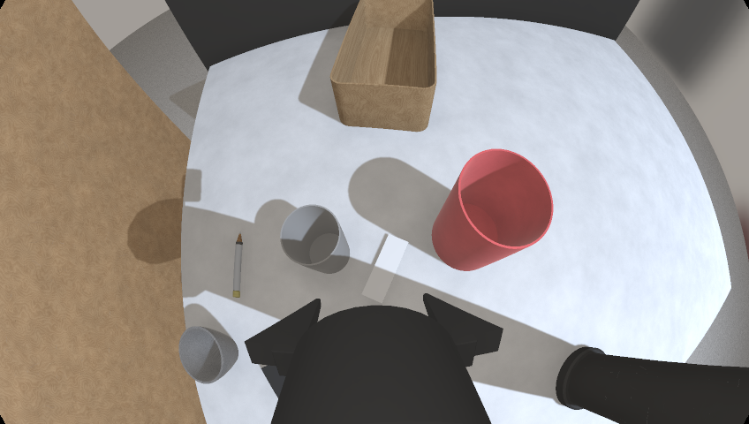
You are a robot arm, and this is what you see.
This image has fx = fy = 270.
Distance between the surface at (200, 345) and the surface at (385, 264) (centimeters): 26.1
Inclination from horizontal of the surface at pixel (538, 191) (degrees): 90
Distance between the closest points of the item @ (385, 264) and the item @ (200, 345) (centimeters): 17.0
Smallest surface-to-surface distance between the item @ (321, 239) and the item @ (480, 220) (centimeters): 9.6
